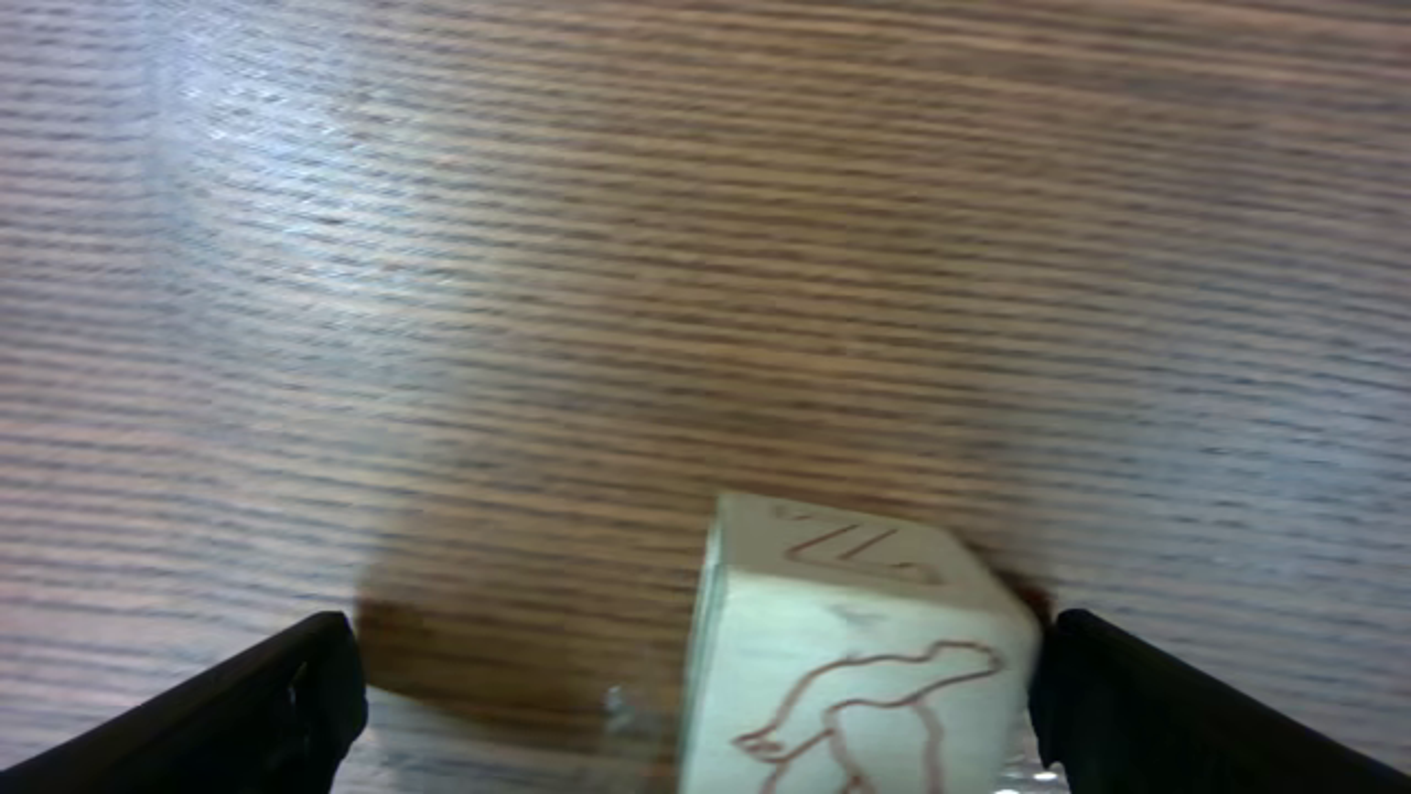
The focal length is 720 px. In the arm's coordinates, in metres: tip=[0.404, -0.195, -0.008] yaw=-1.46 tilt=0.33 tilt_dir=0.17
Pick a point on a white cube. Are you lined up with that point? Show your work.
White cube: at (865, 640)
Going straight down, the gripper lands at: (701, 652)
Offset right in the image: about 0.016 m
Offset up in the image: about 0.014 m
Image right, in the arm's axes = (cos(yaw), sin(yaw)) = (cos(-1.46), sin(-1.46)) = (0.111, -0.994)
Image up, in the arm's axes = (-sin(yaw), cos(yaw)) = (0.994, 0.111)
Move = offset right * image right + offset up * image up = 0.016 * (0.111, -0.994) + 0.014 * (0.994, 0.111) = (0.016, -0.014) m
New position = tip + move = (0.404, -0.195) + (0.016, -0.014) = (0.420, -0.209) m
Distance to move = sqrt(0.016^2 + (-0.014)^2) = 0.021 m
Lined up (within 0.02 m)? 0.021 >= 0.02, so no
